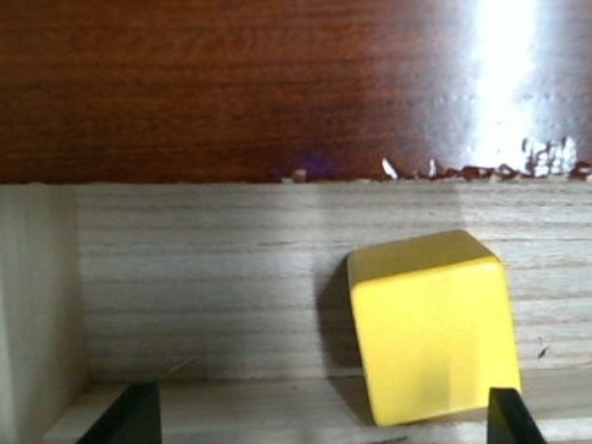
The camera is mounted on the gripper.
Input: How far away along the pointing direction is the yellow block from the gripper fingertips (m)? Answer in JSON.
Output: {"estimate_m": 0.019}
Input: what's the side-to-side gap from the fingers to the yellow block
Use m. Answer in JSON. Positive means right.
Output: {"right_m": 0.031}
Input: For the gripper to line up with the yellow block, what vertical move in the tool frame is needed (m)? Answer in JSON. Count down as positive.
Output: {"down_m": -0.026}
